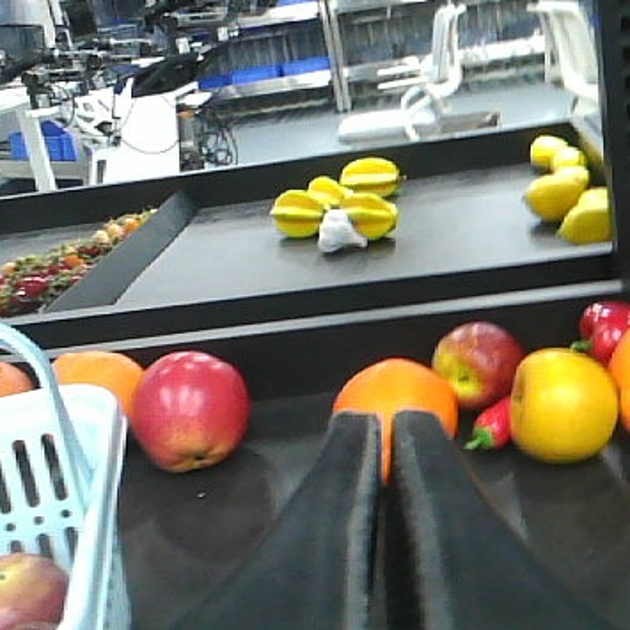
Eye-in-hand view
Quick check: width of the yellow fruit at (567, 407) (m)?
0.076

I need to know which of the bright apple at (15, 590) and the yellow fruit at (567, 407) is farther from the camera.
yellow fruit

